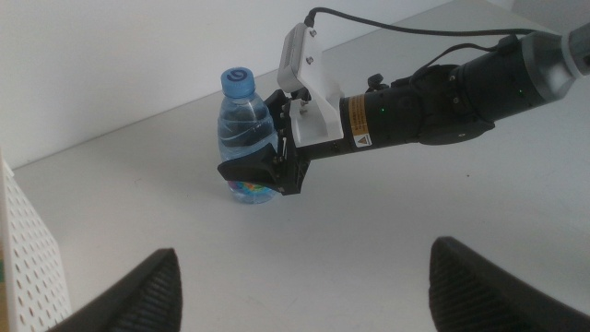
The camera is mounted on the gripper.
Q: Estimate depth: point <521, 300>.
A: 8.2 cm
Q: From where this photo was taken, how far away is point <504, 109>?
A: 33.2 cm
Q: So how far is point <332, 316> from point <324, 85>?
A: 21.4 cm
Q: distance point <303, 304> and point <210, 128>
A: 29.9 cm
